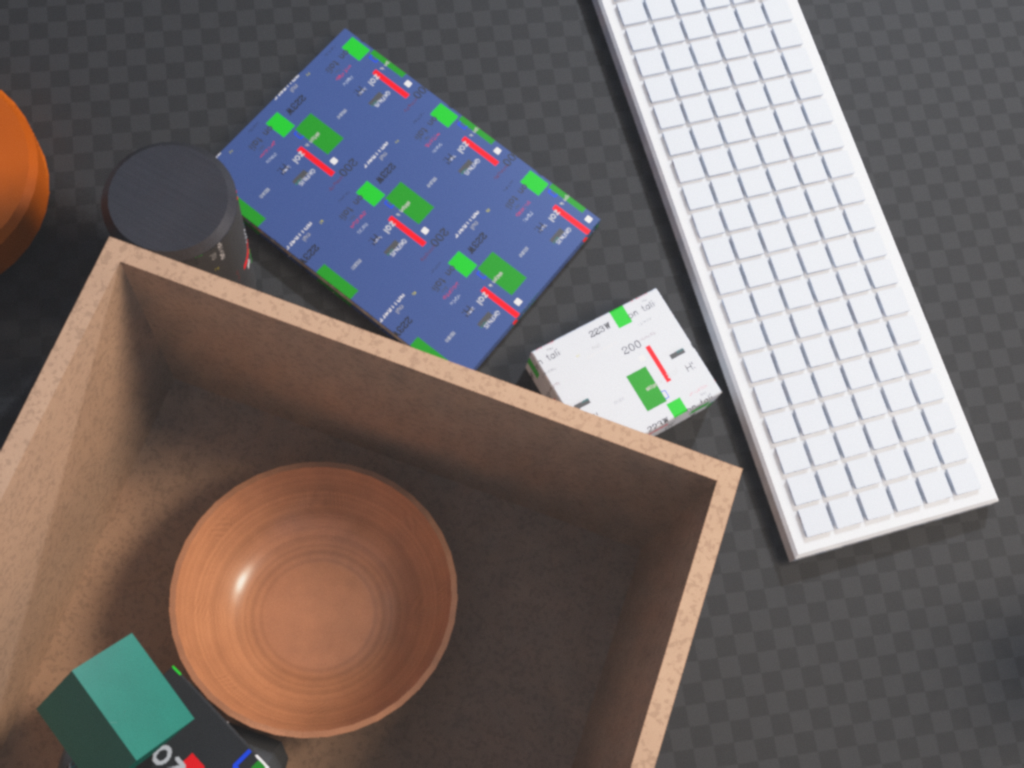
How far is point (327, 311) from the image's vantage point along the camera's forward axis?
2.446ft

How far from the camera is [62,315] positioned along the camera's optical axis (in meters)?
0.727

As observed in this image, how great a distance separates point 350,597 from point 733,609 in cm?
21.5

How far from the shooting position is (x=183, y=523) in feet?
2.282

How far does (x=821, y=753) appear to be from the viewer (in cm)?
69.7

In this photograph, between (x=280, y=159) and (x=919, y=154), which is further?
(x=919, y=154)

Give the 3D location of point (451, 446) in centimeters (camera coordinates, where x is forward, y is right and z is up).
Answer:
(65.5, -3.1, -3.2)

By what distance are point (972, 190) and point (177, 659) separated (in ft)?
1.854

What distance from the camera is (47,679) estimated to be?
0.663 m

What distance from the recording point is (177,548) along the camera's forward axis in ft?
2.267

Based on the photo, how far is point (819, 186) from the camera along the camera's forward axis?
787mm

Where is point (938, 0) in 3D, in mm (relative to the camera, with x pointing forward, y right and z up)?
(861, 289, 260)

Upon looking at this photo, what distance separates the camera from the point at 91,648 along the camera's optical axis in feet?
2.199

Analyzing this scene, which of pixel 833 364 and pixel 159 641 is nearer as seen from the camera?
pixel 159 641

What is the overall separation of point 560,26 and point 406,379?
1.131 ft

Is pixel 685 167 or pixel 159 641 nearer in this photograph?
pixel 159 641

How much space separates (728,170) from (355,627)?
357mm
